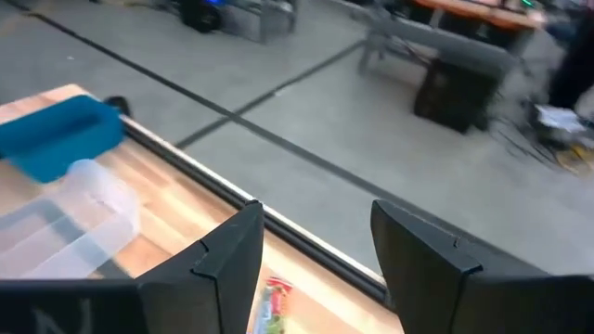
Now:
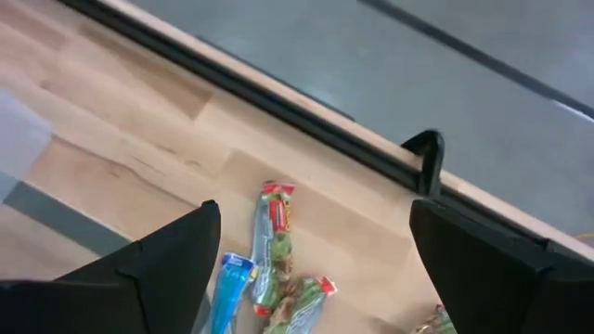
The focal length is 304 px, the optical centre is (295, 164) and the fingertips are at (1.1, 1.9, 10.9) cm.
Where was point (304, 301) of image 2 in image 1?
out of view
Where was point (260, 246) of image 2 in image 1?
[260, 325]
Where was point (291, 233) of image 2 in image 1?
[284, 319]
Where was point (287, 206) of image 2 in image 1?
[284, 297]
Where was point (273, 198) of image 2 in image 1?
[275, 289]
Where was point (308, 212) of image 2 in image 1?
[299, 310]
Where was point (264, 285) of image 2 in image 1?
out of view
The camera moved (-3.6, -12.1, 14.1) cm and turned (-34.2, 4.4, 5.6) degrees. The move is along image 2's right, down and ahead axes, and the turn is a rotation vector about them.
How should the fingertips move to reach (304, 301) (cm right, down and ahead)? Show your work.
Match in image 1: out of view, so can't triangulate
Depth ≈ 28.3 cm
Right of the camera ≈ 0.9 cm
Down from the camera ≈ 12.9 cm
Offset = (right, down, depth) - fingertips = (0.9, 12.9, 28.3) - (1.1, 1.9, 10.9) = (-0.2, 11.0, 17.4) cm
Between the fingers? no
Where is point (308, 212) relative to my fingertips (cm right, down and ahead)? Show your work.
Match in image 1: (299, 310)
Lens distortion: small
With the camera's turn undone = (299, 310) rotated by (34.2, -4.4, -5.6) degrees = (280, 119)
Parallax in y = 119 - 212 = -93 px
Pixels from centre = 119 - 164 = -45 px
Depth = (focal length · move down - pixels from centre · move ahead) / parallax = (304 · (-12.1) - (-45) · 14.1) / (-93) = (-3678.4 - (-634.5)) / (-93) = -3043.9 / (-93) = 32.7 cm
Right of the camera = (x - centre x) · depth / focal length = (308 - 295) · 32.7 / 304 = 1.4 cm
Down from the camera = (y - centre y) · depth / focal length = (212 - 164) · 32.7 / 304 = 5.2 cm
Offset = (right, down, depth) - fingertips = (1.4, 5.2, 32.7) - (1.1, 1.9, 10.9) = (0.3, 3.3, 21.8) cm
Between the fingers? no
